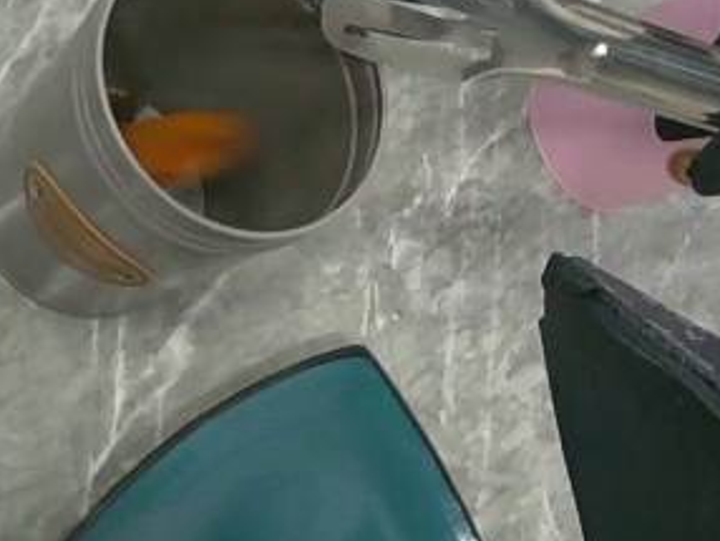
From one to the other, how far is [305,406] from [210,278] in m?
0.073

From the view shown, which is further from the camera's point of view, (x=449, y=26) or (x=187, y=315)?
(x=187, y=315)

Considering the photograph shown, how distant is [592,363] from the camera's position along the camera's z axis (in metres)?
0.128

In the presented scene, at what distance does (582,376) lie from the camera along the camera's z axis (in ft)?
0.432

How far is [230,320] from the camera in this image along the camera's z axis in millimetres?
460

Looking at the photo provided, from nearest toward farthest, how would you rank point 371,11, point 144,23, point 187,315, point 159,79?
point 371,11 < point 144,23 < point 159,79 < point 187,315

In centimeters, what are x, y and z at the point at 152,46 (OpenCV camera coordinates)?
(-8.2, -8.8, 37.7)

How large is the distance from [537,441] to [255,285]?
18.4 centimetres

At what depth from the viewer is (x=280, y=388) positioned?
444 mm

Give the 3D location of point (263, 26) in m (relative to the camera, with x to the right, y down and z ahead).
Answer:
(-0.036, -0.091, 0.360)

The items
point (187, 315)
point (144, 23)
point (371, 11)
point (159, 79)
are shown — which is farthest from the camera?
point (187, 315)

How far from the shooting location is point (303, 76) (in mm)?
364

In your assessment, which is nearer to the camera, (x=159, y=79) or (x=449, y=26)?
(x=449, y=26)

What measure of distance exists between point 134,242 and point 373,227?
0.211 meters

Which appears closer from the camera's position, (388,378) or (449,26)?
(449,26)

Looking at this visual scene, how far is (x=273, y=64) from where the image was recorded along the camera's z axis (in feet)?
1.218

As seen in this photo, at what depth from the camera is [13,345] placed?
0.403 meters

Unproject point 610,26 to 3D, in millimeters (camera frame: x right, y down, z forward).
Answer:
(78, -77, 307)

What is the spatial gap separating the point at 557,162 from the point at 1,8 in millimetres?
329

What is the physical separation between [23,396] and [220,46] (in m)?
0.163

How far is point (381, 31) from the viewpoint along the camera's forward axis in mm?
293

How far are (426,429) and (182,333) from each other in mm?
140

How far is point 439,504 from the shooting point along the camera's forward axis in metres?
0.483
